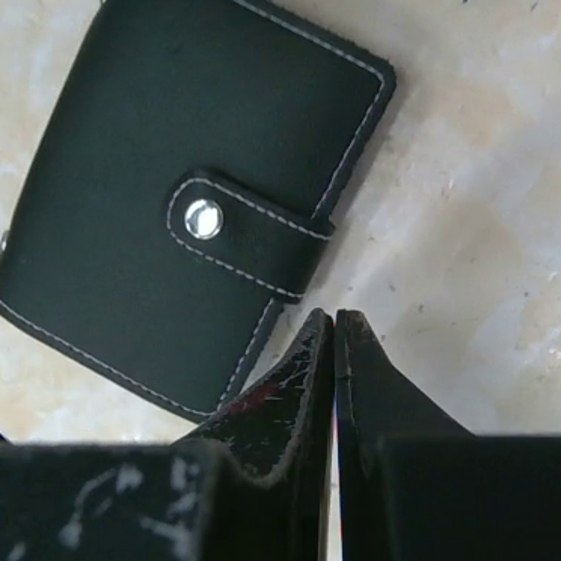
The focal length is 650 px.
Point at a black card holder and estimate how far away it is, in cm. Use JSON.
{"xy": [220, 109], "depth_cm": 16.4}
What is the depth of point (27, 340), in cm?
19.6
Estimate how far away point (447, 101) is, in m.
0.17
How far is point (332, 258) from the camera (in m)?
0.17
